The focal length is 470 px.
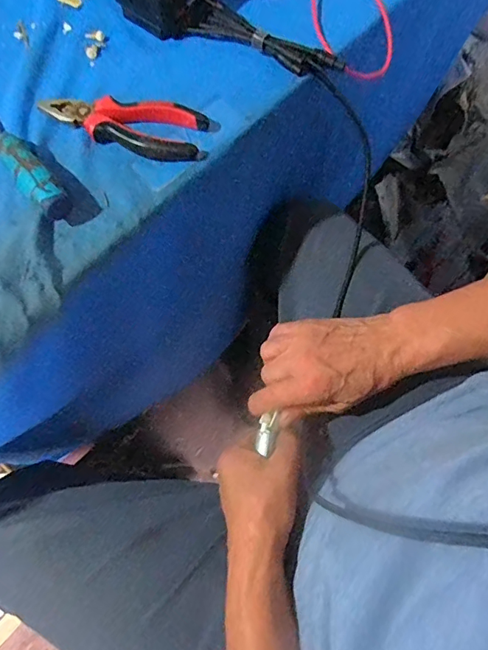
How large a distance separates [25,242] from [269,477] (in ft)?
0.924

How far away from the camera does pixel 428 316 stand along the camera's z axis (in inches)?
14.94

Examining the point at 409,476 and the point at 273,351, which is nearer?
the point at 409,476

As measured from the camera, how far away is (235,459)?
399 millimetres

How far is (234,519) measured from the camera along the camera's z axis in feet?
1.212

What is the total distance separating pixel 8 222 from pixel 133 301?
218 mm

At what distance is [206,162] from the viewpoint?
1.400 feet

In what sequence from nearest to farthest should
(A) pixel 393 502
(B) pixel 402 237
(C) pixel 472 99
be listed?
(A) pixel 393 502 < (C) pixel 472 99 < (B) pixel 402 237

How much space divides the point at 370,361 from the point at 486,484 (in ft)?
0.420

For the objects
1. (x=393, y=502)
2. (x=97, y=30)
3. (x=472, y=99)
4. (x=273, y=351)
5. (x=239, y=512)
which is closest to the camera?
(x=393, y=502)

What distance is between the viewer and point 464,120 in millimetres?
864

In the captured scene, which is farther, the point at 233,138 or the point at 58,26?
the point at 58,26

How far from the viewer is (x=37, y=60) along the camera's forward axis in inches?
18.69

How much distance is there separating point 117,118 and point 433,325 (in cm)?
33.0

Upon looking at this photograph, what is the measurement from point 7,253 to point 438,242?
861 mm

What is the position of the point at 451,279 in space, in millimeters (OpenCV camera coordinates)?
(446, -97, 1001)

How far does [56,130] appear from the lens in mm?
434

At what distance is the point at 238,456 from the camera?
1.305 feet

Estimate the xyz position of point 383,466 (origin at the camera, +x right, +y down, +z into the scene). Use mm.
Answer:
(98, 100, 328)

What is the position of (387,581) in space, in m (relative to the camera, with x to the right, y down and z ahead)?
(0.082, 0.148, 0.268)

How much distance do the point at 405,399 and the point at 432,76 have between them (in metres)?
0.655

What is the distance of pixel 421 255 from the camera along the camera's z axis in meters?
0.999

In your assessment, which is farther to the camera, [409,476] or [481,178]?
[481,178]
